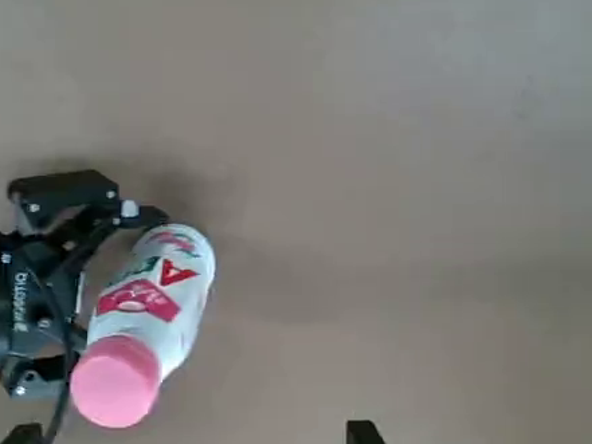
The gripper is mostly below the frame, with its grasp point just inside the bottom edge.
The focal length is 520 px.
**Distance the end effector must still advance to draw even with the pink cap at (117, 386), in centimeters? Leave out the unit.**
8.0

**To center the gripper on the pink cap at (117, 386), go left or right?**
left

